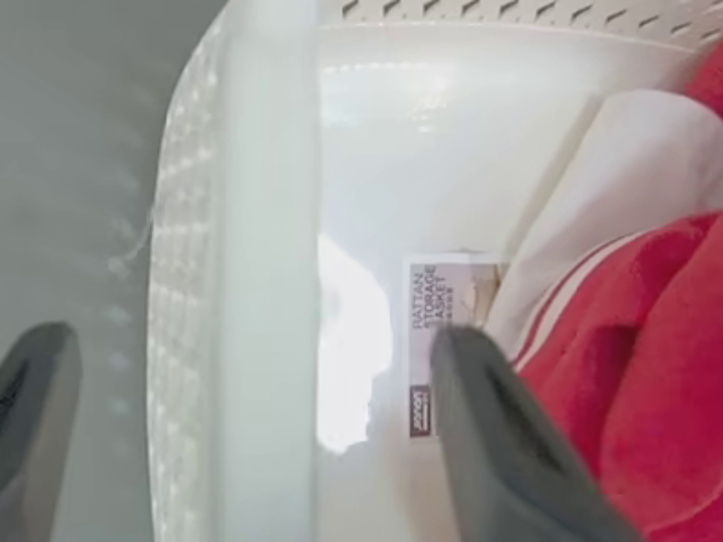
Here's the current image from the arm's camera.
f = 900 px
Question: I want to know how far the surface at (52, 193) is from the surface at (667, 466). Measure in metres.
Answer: 0.158

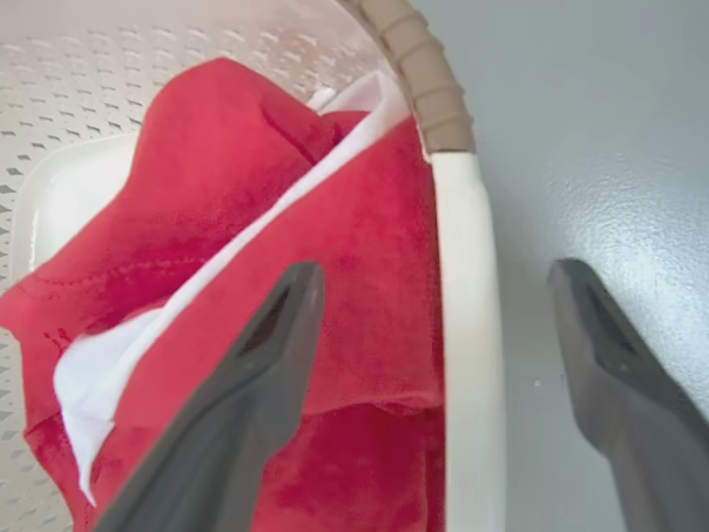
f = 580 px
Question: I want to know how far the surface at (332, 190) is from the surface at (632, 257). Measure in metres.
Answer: 0.145

